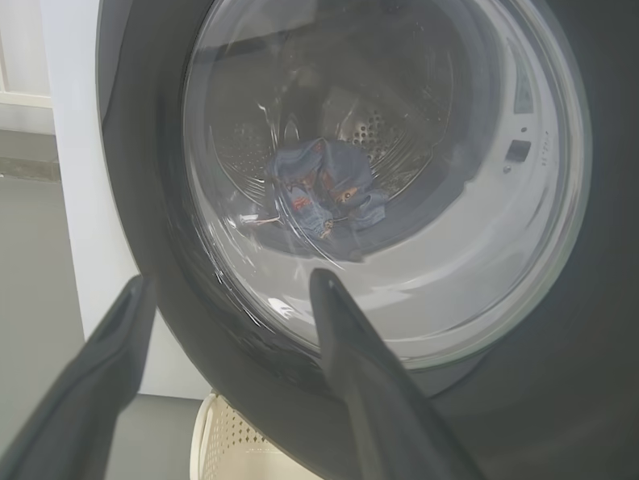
(1) I'm checking: point (6,141) further than 100in from the camera? Reply YES or NO.
Solution: NO
(2) I want the depth gap: how far behind point (249,397) is point (21,369)? (in inches) Digits only.
Solution: 8.3
(3) Tell me which of point (281,473) and point (87,12) sits nearer to the lens.
Solution: point (87,12)
(4) Could you tell me how far apart point (249,397) and point (281,473) really are? (in inches) Digits only.
Solution: 11.1
